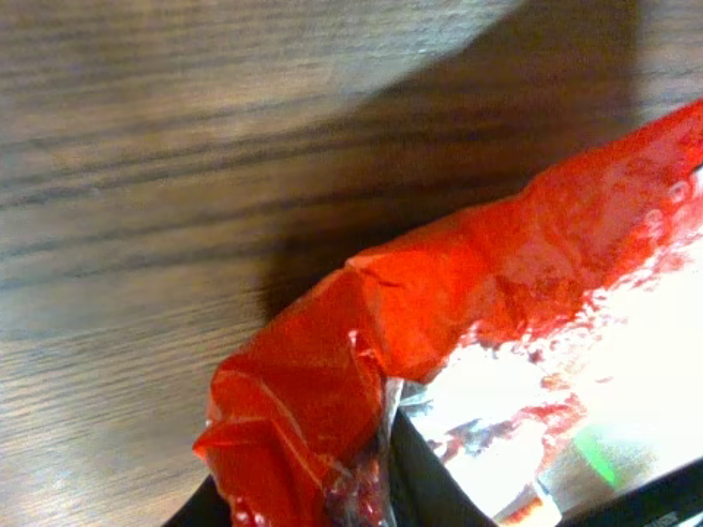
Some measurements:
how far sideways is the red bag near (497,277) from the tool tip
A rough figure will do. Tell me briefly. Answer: Probably 3 cm to the right.
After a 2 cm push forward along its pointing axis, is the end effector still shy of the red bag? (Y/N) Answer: N.
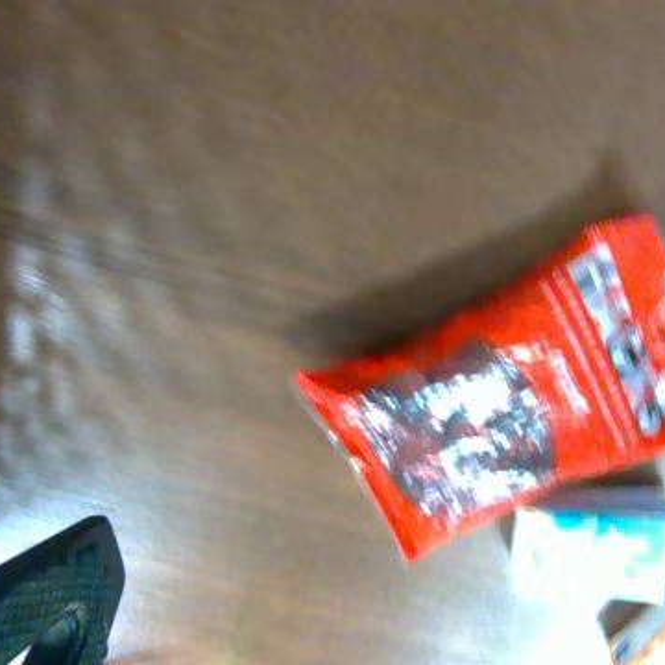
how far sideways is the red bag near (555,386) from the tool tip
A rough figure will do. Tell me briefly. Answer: Probably 6 cm to the right.
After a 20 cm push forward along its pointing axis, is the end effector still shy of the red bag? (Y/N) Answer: N.
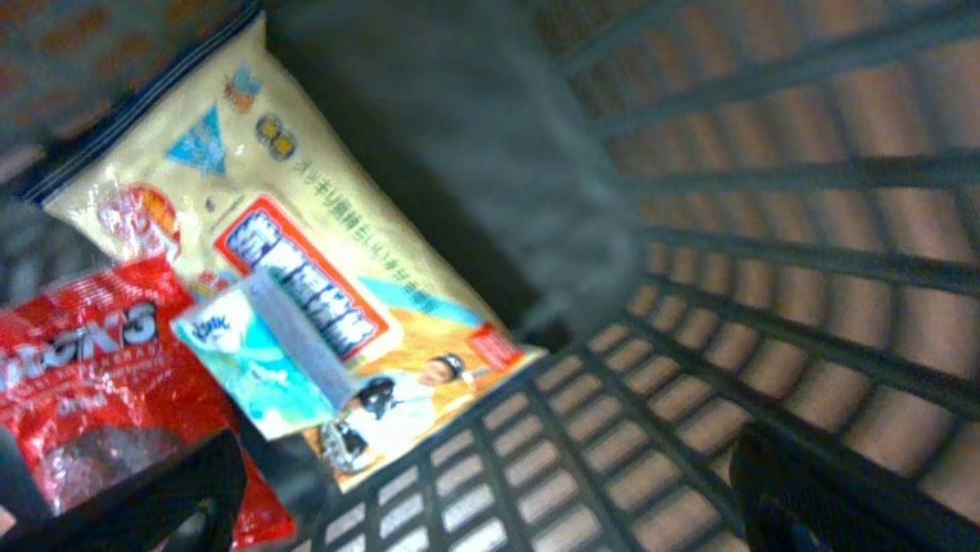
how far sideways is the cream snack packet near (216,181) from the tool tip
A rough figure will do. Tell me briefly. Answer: Probably 13 cm to the left.
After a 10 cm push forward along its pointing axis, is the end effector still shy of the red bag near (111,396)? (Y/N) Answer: Y.
